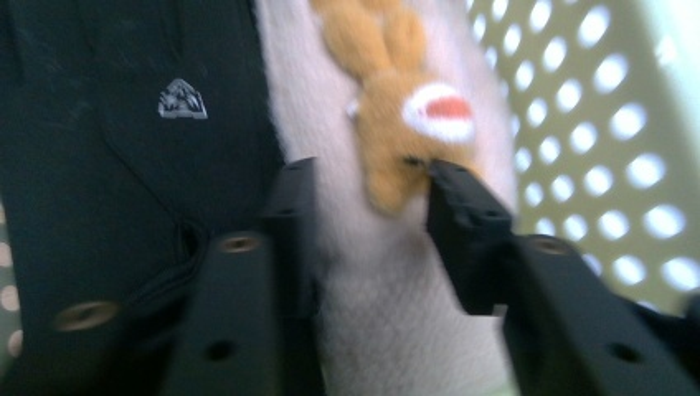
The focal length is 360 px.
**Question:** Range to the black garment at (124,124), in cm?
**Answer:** 11.5 cm or so.

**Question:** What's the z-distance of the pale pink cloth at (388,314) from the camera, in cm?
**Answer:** It's roughly 10.4 cm from the lens.

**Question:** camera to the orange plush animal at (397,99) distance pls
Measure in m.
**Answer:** It's roughly 0.110 m from the lens.

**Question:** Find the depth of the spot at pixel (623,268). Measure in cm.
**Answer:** 11.7 cm.

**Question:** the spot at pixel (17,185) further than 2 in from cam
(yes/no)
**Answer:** Yes

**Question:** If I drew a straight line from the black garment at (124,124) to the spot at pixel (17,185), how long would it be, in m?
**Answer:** Just about 0.038 m.

